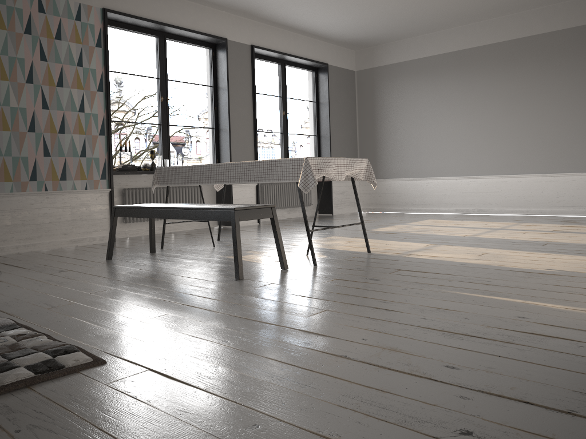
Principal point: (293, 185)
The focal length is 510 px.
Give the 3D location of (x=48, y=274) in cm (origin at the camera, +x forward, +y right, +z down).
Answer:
(366, -176, 65)

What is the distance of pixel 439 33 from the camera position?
8.32 metres

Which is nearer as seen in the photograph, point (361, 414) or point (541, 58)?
point (361, 414)

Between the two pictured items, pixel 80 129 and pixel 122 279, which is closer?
pixel 122 279

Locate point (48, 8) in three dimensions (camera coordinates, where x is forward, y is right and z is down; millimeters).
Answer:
(5234, -2523, -1822)

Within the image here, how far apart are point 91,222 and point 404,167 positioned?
5.34m

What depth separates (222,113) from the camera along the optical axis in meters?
7.08

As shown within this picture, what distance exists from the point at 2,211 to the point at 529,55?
23.3 ft

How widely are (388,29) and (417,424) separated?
7633 mm

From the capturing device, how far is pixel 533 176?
7408mm

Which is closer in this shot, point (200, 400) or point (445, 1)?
point (200, 400)

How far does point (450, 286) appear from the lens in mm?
2823

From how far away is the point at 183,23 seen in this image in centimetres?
651

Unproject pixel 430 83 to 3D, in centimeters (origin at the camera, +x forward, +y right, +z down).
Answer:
(845, 230, -170)

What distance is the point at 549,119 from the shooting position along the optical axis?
7264mm

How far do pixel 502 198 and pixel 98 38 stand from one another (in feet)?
19.8

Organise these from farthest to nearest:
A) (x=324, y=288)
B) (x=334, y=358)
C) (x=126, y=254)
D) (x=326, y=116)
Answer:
(x=326, y=116) > (x=126, y=254) > (x=324, y=288) > (x=334, y=358)

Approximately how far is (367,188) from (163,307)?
23.2 feet

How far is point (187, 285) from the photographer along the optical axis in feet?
10.1

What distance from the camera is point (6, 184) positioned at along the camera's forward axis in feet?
16.1

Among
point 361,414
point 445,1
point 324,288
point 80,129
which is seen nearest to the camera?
point 361,414

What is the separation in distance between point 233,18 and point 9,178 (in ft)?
12.3

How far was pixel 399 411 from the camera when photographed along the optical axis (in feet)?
4.38
